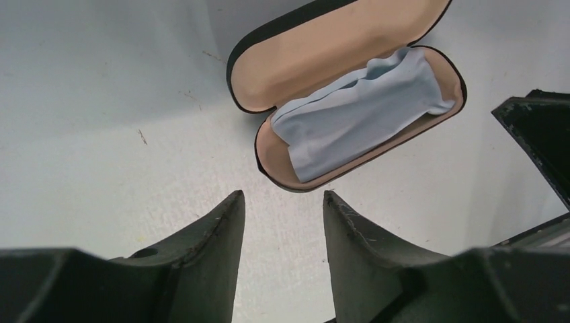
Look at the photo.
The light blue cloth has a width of 5.5 cm.
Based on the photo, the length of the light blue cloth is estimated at 11.8 cm.
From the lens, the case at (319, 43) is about 19.8 cm away.
